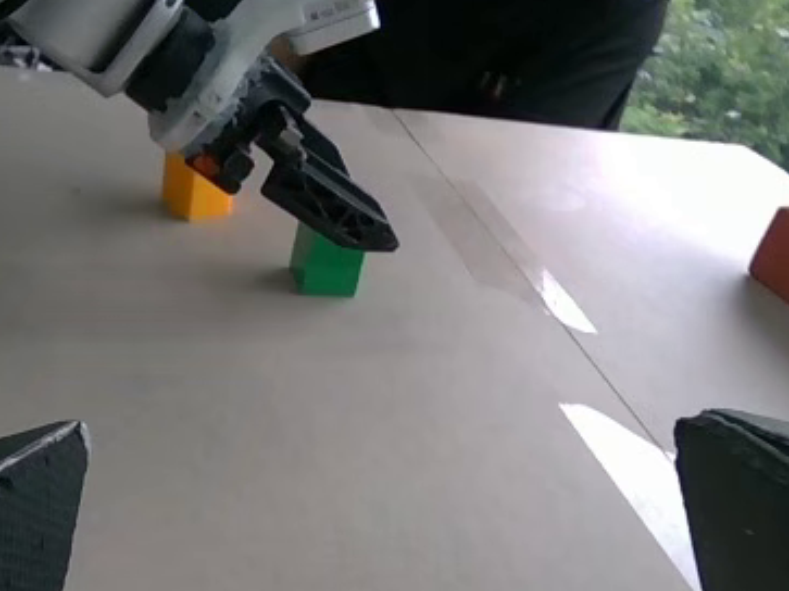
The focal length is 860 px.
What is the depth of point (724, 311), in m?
0.534
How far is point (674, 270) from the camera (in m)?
0.571
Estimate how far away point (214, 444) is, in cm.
34.7
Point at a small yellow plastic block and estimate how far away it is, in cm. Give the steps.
Pixel: (190, 196)
Edge pixels: (163, 174), (216, 216)
Span in pixels = sqrt((216 - 163)^2 + (216 - 174)^2) = 68 px
True span: about 4.0 cm
Distance = focal length * true span / span in pixels = 860 * 4.0 / 68 = 50.6 cm
